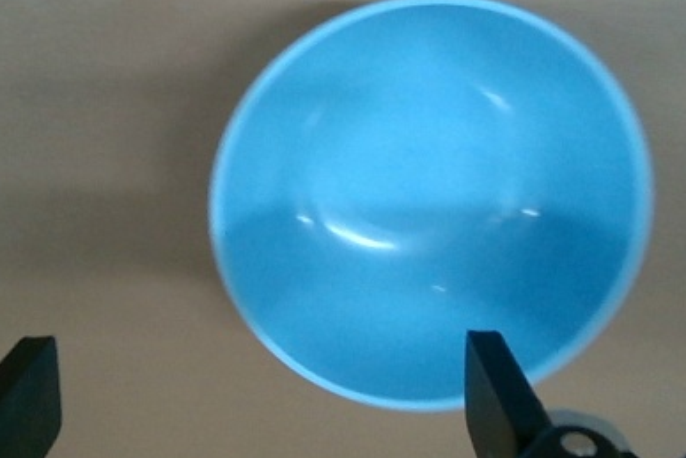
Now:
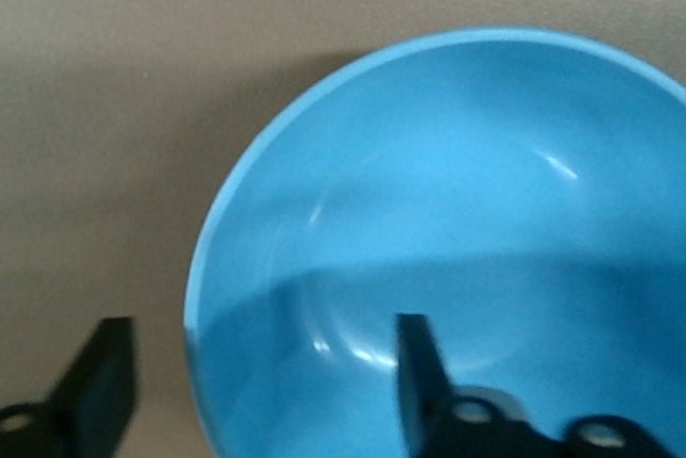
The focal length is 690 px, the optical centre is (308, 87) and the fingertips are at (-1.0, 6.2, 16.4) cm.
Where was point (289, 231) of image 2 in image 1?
[289, 136]
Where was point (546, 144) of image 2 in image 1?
[491, 87]
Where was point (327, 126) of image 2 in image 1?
[323, 57]
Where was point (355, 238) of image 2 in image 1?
[342, 146]
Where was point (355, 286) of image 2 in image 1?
[335, 183]
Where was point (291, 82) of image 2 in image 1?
[297, 21]
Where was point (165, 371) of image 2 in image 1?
[184, 236]
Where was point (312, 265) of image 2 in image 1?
[304, 164]
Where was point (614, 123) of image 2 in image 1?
[541, 77]
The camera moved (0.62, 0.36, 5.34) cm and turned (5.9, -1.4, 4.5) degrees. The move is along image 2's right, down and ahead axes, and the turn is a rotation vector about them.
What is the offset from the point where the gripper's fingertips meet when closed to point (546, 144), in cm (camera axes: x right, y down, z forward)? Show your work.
Same point in image 1: (491, 87)
Lens distortion: small
Without the rotation = (491, 87) rotated by (-5.9, 1.4, -4.5) degrees = (512, 143)
Parallax in x = 512 - 546 = -34 px
Pixels from centre = 512 - 308 = 204 px
Depth = (focal length * move right - pixels from centre * move ahead) / parallax = (690 * 0.62 - 204 * 5.34) / (-34) = (427.8 - 1089.36) / (-34) = -661.56 / (-34) = 19.5 cm
Right of the camera = (x - centre x) * depth / focal length = (546 - 308) * 19.5 / 690 = 6.7 cm
Down from the camera = (y - centre y) * depth / focal length = (144 - 87) * 19.5 / 690 = 1.6 cm
From the fingertips = (right, down, depth) - fingertips = (6.7, 1.6, 19.5) - (-1.0, 6.2, 16.4) = (7.7, -4.6, 3.1) cm
Between the fingers? no
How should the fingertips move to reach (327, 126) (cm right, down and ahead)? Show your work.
Same point in image 1: (323, 57)
Lens distortion: small, but the parallax is too slight for a reliable depth
Depth ~ 17.9 cm
Right of the camera = (x - centre x) * depth / focal length = (327 - 308) * 17.9 / 690 = 0.5 cm
Down from the camera = (y - centre y) * depth / focal length = (126 - 87) * 17.9 / 690 = 1.0 cm
From the fingertips = (right, down, depth) - fingertips = (0.5, 1.0, 17.9) - (-1.0, 6.2, 16.4) = (1.5, -5.2, 1.5) cm
Between the fingers? no
